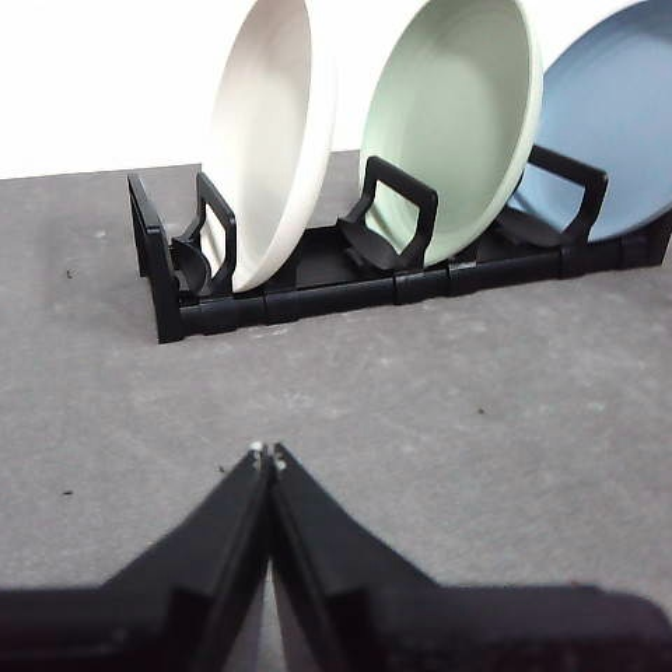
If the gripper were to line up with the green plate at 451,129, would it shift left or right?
right
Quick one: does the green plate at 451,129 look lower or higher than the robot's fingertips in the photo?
higher
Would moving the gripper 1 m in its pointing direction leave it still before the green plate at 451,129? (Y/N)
N
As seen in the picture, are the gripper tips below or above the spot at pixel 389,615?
above
